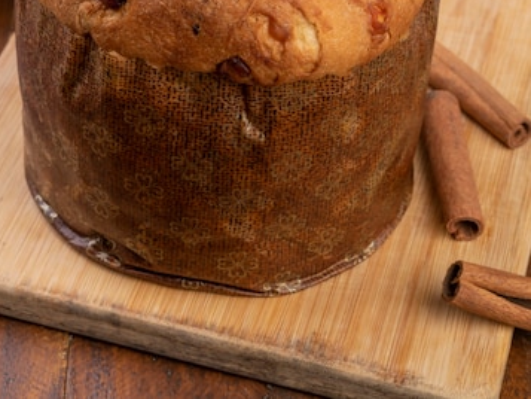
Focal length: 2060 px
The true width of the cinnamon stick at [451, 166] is 17 millimeters.
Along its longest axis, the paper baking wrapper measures 151 millimeters.
